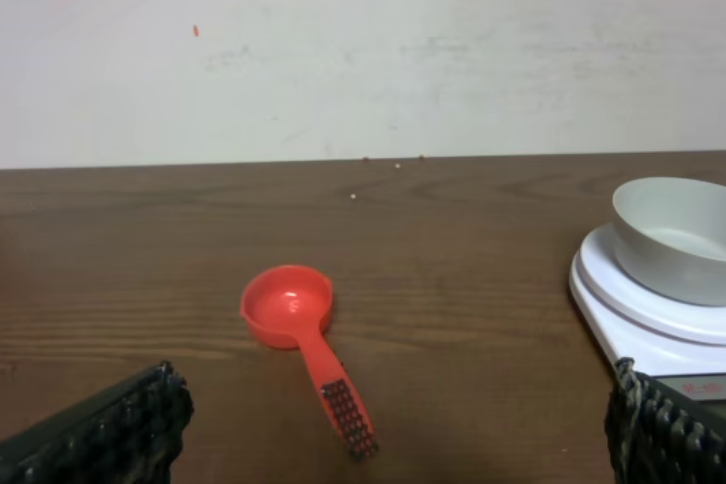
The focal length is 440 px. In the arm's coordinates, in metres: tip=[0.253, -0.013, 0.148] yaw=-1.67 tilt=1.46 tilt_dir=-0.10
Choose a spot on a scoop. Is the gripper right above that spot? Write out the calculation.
Scoop: at (286, 295)
Going straight down, the gripper lands: below the image
Error right in the image ≈ -0.091 m
Error up in the image ≈ 0.207 m
Image right, in the arm's axes = (cos(yaw), sin(yaw)) = (cos(-1.67), sin(-1.67)) = (-0.099, -0.995)
Image up, in the arm's axes = (-sin(yaw), cos(yaw)) = (0.995, -0.099)
Move = error right × image right + error up × image up = -0.091 × (-0.099, -0.995) + 0.207 × (0.995, -0.099) = (0.215, 0.070) m
Goal = tip + move = (0.253, -0.013) + (0.215, 0.070) = (0.468, 0.057) m
Distance to move = √(0.215² + 0.070²) = 0.226 m
Lined up (within 0.02 m)? 0.226 ≥ 0.02, so no
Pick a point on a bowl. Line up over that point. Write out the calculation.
Bowl: at (707, 240)
Going straight down, the gripper lands: below the image
Error right in the image ≈ 0.246 m
Error up in the image ≈ 0.237 m
Image right, in the arm's axes = (cos(yaw), sin(yaw)) = (cos(-1.67), sin(-1.67)) = (-0.099, -0.995)
Image up, in the arm's axes = (-sin(yaw), cos(yaw)) = (0.995, -0.099)
Move = error right × image right + error up × image up = 0.246 × (-0.099, -0.995) + 0.237 × (0.995, -0.099) = (0.211, -0.268) m
Goal = tip + move = (0.253, -0.013) + (0.211, -0.268) = (0.464, -0.281) m
Distance to move = √(0.211² + (-0.268)²) = 0.341 m
Lined up before the move (within 0.02 m)? 0.341 ≥ 0.02, so no
